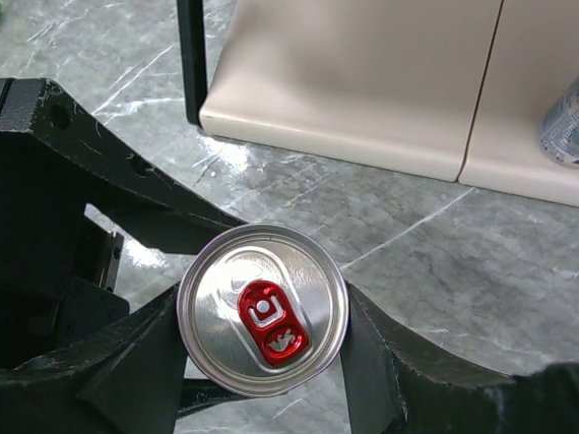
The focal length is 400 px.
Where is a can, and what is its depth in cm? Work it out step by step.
Pixel: (263, 297)
Endpoints: (202, 371), (323, 249)
Apparent size = sqrt((323 - 202)**2 + (371 - 249)**2) = 172 px
Physical size ~ 5.1 cm
Distance from the camera = focal length * physical size / apparent size = 400 * 5.1 / 172 = 11.9 cm
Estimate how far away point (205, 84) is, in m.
0.369
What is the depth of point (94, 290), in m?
0.165
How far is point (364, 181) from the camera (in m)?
0.348
